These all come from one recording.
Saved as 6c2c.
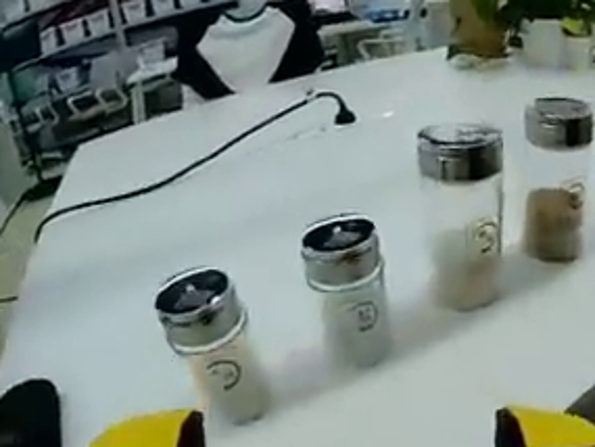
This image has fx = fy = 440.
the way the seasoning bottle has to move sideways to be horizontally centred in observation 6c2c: left.
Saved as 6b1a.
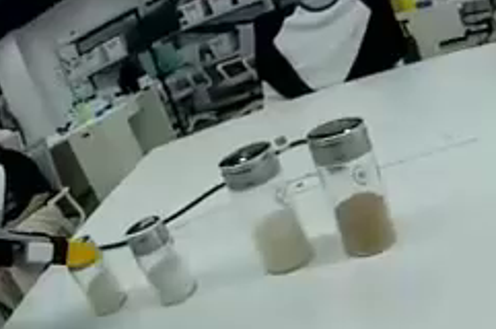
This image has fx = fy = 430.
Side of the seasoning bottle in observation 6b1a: right.
